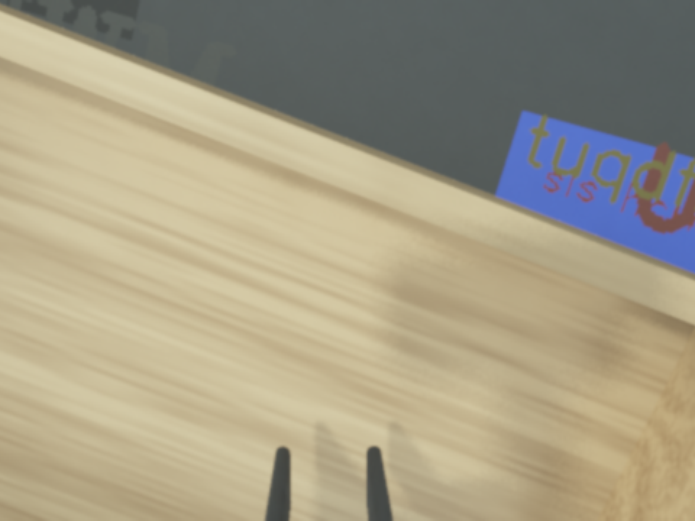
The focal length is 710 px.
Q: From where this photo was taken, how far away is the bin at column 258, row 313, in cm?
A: 18
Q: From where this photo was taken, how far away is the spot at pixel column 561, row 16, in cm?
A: 17
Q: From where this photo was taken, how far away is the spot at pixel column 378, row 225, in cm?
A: 18
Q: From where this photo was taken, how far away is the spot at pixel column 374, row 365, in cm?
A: 18
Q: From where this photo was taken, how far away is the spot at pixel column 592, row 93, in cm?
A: 17
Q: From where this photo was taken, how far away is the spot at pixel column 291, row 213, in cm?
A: 18
